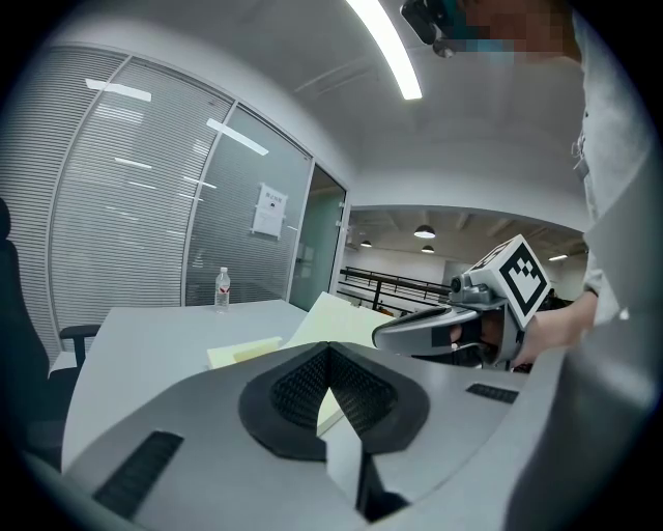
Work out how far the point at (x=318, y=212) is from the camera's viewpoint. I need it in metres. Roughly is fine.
Approximately 2.18 m.

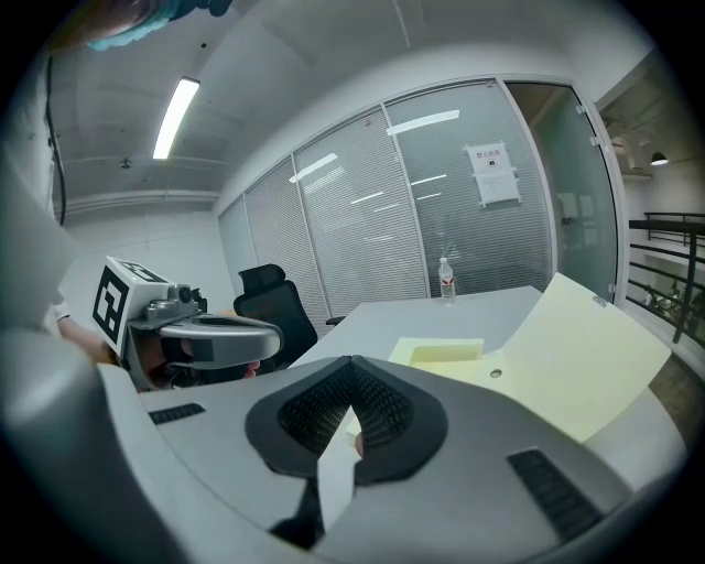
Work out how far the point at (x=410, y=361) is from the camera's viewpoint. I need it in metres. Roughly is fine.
Approximately 0.37 m.

